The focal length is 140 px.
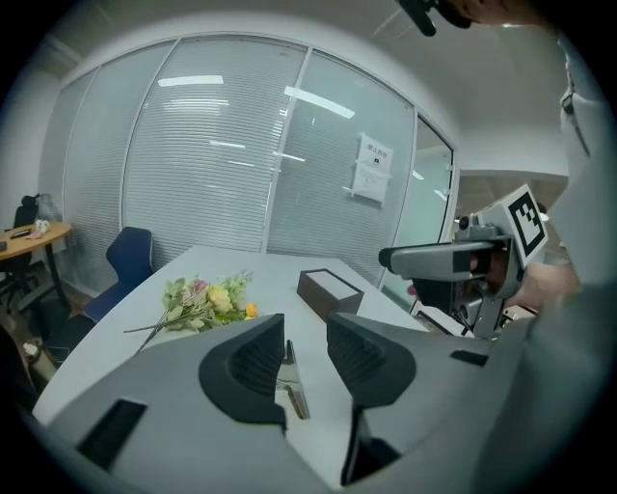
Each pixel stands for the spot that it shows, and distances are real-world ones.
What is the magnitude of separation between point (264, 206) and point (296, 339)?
0.739 metres

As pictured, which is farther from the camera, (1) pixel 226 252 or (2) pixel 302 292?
(1) pixel 226 252

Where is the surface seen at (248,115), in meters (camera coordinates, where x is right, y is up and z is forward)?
(-0.359, 0.786, 0.671)

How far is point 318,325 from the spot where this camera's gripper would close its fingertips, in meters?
0.340

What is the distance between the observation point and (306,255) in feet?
3.352

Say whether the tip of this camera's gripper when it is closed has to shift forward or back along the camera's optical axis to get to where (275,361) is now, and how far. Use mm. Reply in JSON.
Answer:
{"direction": "back", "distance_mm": 26}

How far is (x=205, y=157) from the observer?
2.217 feet

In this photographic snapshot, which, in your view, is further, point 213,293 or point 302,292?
point 302,292

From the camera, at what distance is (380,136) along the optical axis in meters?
0.927

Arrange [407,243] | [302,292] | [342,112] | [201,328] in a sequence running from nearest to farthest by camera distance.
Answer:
[201,328] < [302,292] < [342,112] < [407,243]

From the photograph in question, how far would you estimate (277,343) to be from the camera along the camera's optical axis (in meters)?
0.088

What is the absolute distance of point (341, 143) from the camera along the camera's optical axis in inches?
34.38

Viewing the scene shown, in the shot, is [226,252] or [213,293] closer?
[213,293]

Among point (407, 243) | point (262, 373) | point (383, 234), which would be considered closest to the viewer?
point (262, 373)

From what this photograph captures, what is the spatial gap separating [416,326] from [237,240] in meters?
1.003

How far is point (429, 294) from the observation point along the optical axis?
0.406 ft

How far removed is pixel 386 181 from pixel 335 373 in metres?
1.247

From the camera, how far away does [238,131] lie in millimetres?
687

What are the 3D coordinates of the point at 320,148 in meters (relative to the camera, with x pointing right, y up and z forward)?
(0.085, 0.636, 0.850)

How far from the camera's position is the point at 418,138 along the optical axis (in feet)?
3.565

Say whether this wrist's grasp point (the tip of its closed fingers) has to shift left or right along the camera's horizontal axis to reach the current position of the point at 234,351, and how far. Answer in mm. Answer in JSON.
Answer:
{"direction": "left", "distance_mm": 40}

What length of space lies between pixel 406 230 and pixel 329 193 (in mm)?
939

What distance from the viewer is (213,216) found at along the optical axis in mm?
780

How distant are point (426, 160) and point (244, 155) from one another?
1767 millimetres

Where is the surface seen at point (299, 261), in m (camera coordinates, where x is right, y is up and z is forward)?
(-0.050, -0.105, 0.881)

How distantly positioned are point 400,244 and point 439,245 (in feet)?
4.785

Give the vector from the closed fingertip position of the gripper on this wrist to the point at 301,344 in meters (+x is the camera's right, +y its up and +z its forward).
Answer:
(-0.023, -0.193, 0.206)
